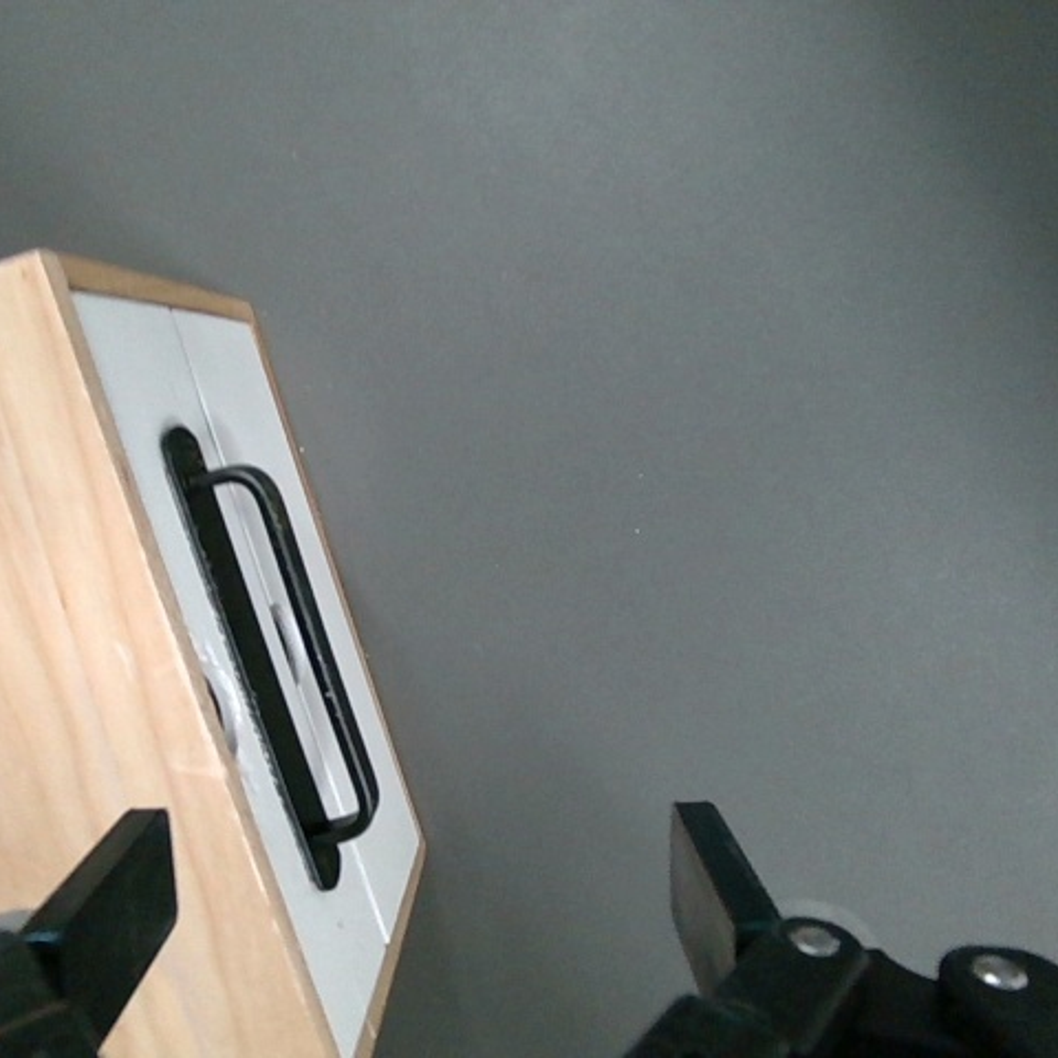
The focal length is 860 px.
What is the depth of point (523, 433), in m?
0.490
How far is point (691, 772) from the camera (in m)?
0.518
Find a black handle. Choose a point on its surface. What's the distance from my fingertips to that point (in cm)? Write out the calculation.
Where the fingertips would meet: at (424, 861), depth ~ 16.4 cm
Black handle: at (195, 483), depth ~ 33.9 cm
Forward = object depth - fingertip depth = 33.9 - 16.4 = 17.5 cm
Right of the fingertips ~ -10.2 cm
Down from the fingertips ~ -8.4 cm
Straight-line distance = sqrt(forward**2 + right**2 + down**2) = sqrt(17.5**2 + (-10.2)**2 + (-8.4)**2) = 21.9 cm
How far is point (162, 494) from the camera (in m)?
0.324
